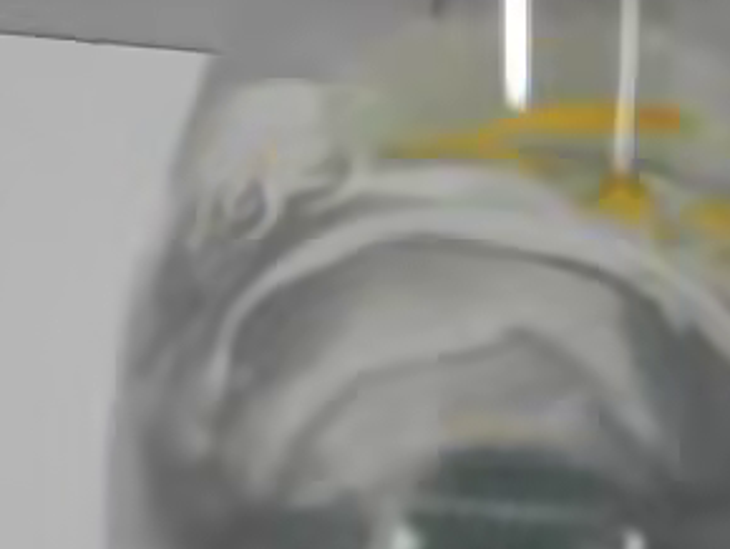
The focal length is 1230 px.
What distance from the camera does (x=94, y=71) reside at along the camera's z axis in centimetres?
49.9

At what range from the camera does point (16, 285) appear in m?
0.42

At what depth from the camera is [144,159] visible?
1.537ft

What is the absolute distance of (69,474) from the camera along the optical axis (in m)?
0.38

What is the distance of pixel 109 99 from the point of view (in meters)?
0.49

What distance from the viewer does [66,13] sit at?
0.50 meters

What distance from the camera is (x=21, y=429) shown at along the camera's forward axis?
15.12 inches

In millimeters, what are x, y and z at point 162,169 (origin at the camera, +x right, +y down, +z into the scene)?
(-75, -39, 466)

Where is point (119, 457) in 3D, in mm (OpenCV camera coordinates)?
(-74, 55, 380)

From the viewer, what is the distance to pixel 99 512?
367 millimetres

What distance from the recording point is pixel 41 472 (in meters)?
0.38
